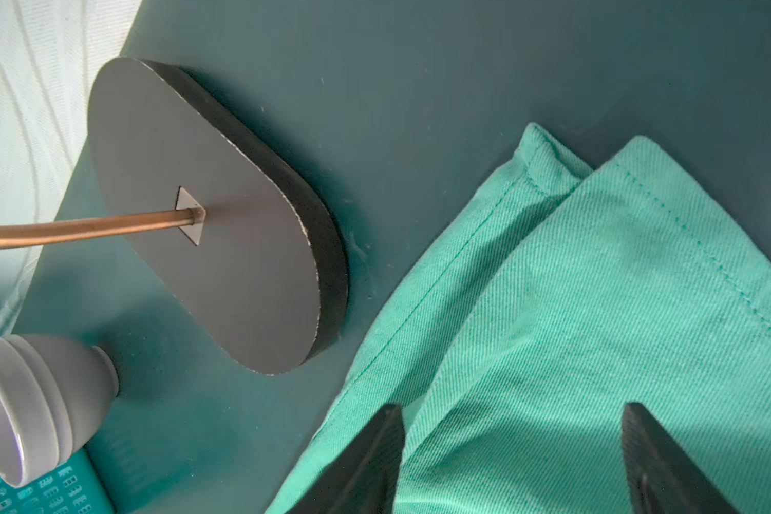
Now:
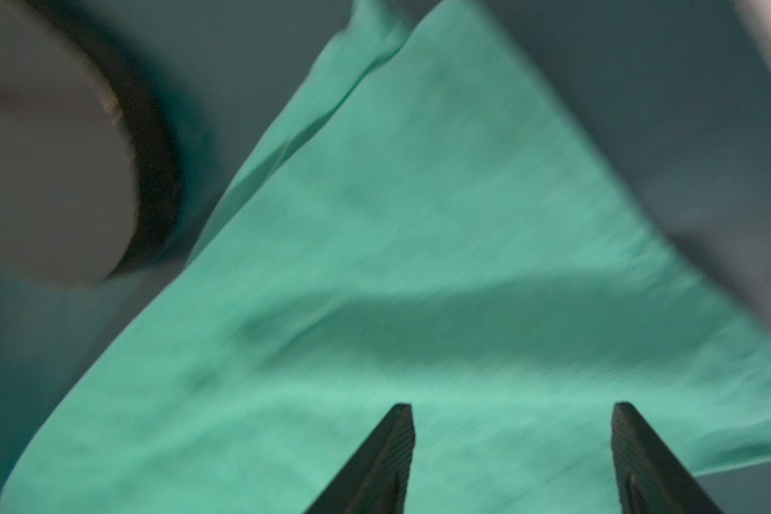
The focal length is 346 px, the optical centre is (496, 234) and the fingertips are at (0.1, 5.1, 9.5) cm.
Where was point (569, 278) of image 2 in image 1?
[767, 441]
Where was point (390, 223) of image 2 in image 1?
[550, 352]
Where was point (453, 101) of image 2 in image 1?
[631, 248]
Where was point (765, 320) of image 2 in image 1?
out of view
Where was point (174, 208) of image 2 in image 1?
[344, 308]
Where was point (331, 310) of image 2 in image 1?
[484, 428]
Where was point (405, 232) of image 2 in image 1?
[566, 363]
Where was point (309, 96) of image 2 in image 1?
[475, 228]
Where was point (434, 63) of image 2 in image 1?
[612, 211]
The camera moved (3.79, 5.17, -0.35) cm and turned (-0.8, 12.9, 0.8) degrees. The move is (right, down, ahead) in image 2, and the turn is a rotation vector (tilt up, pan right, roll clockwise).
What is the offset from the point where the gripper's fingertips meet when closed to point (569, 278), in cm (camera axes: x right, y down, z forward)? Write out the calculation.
Match in image 1: (767, 441)
Lens distortion: small
With the camera's turn undone = (767, 441) rotated by (0.8, -12.9, -0.8) degrees = (659, 405)
Disparity in y = 405 - 278 = 127 px
Pixels from centre = 405 - 234 = 171 px
Depth = (focal length · move down - pixels from centre · move ahead) / disparity = (346 · 5.17 - 171 · (-0.35)) / 127 = (1788.82 - (-59.85)) / 127 = 1848.67 / 127 = 14.6 cm
Right of the camera ≈ 3.1 cm
Down from the camera ≈ 1.7 cm
Offset = (right, down, depth) - fingertips = (3.1, 1.7, 14.6) - (0.1, 5.1, 9.5) = (3.0, -3.4, 5.1) cm
Between the fingers? no
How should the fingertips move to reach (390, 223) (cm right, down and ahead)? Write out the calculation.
Match in image 1: (550, 352)
Lens distortion: small
With the camera's turn undone = (550, 352) rotated by (0.8, -12.9, -0.8) degrees = (473, 345)
Disparity in y = 345 - 223 = 122 px
Pixels from centre = 345 - 234 = 111 px
Depth = (focal length · move down - pixels from centre · move ahead) / disparity = (346 · 5.17 - 111 · (-0.35)) / 122 = (1788.82 - (-38.85)) / 122 = 1827.67 / 122 = 15.0 cm
Right of the camera = (x - centre x) · depth / focal length = (390 - 496) · 15.0 / 346 = -4.6 cm
Down from the camera = (y - centre y) · depth / focal length = (223 - 234) · 15.0 / 346 = -0.5 cm
Offset = (right, down, depth) - fingertips = (-4.6, -0.5, 15.0) - (0.1, 5.1, 9.5) = (-4.7, -5.6, 5.5) cm
Between the fingers? no
